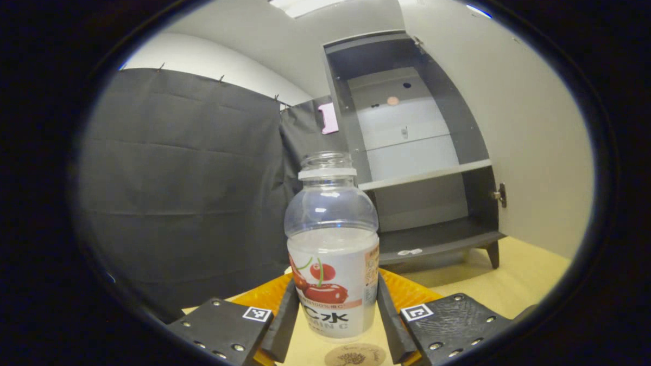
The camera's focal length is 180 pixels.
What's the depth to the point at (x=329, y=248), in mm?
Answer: 97mm
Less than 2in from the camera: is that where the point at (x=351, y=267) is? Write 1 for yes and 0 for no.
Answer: 0
